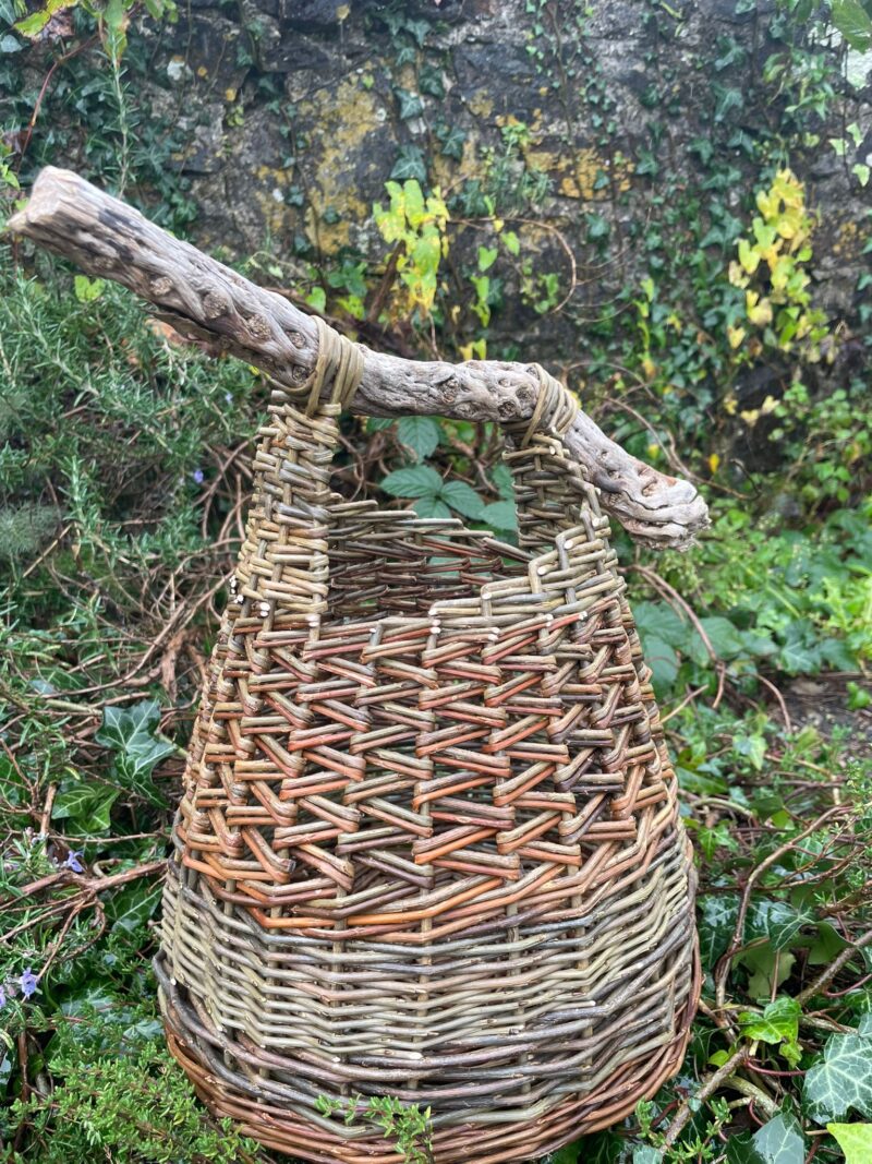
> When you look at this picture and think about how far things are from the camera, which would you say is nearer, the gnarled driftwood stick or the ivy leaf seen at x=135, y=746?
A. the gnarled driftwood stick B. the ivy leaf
A
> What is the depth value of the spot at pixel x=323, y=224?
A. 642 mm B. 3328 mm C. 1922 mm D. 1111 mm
D
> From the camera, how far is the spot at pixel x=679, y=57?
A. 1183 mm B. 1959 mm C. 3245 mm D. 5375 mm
A
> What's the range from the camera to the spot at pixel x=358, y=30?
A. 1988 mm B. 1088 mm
B
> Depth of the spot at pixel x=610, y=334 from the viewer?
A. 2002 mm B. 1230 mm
B
